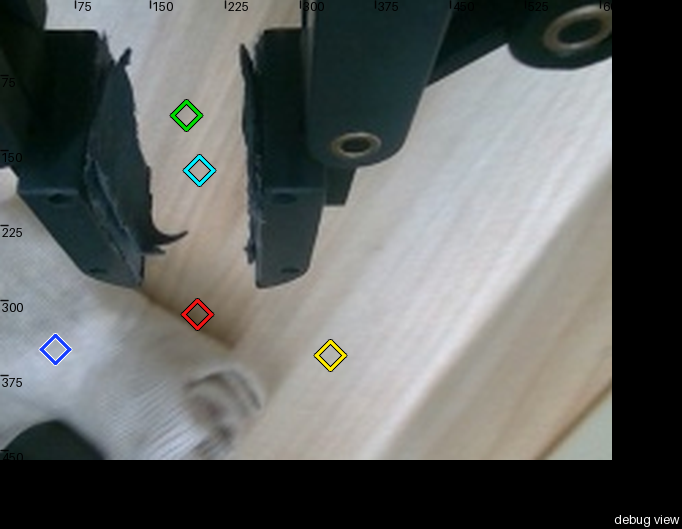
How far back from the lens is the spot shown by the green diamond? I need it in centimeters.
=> Roughly 15cm.
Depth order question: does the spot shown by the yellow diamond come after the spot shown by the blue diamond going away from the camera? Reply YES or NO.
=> YES.
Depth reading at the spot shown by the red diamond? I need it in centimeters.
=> 17cm.
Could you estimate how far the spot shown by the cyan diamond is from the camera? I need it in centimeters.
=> I'd estimate 16cm.
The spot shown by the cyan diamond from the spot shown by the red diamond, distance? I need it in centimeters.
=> It comes to 4cm.
